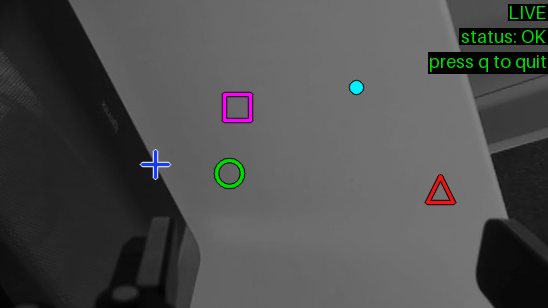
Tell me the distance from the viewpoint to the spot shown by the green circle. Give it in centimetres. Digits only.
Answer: 50.0
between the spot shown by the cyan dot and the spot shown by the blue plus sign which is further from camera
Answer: spot shown by the blue plus sign
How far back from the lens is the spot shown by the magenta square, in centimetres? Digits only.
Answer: 45.8
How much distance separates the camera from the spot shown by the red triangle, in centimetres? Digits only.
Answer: 49.7
